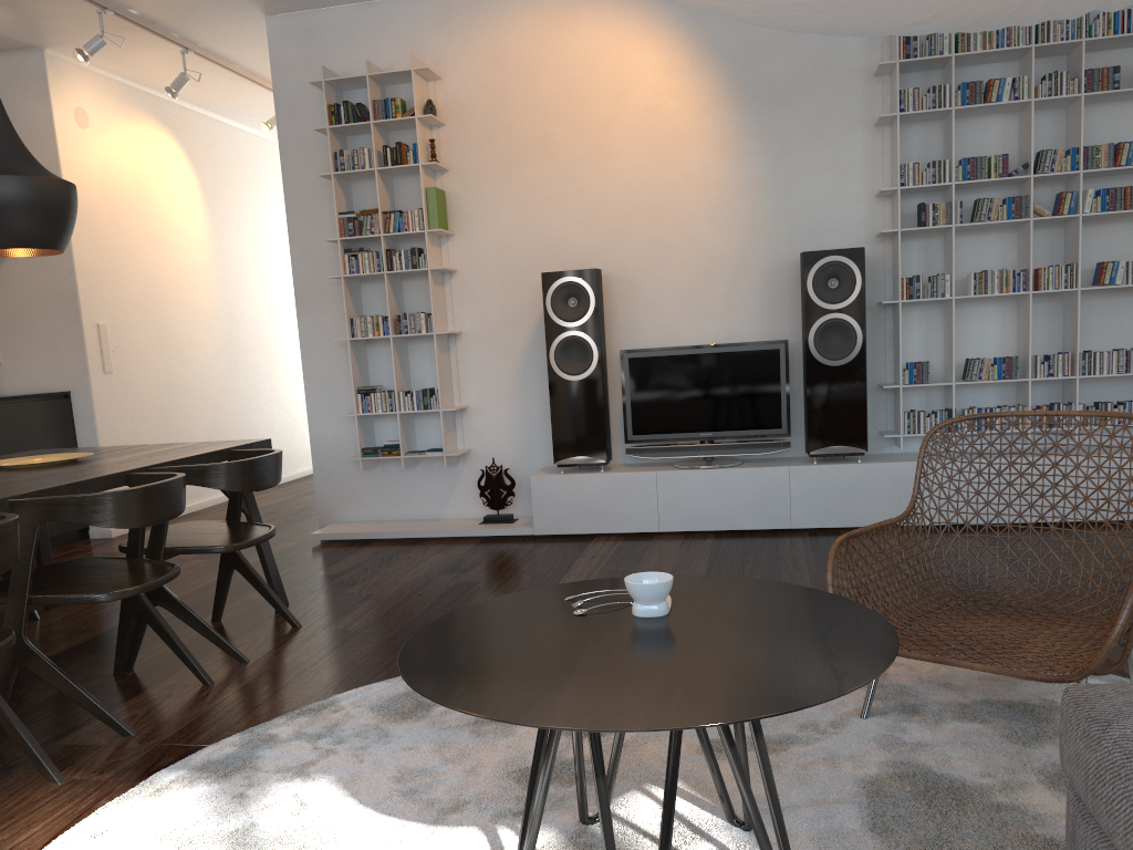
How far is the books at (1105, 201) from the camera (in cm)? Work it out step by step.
Edge pixels: (1086, 205), (1124, 202)
Actual size ≈ 17.2 cm
Size in the image = sqrt((1124 - 1086)^2 + (205 - 202)^2) = 38 px
Focal length ≈ 980 px
Depth = focal length * actual size / size in the image = 980 * 17.2 / 38 = 443.6 cm
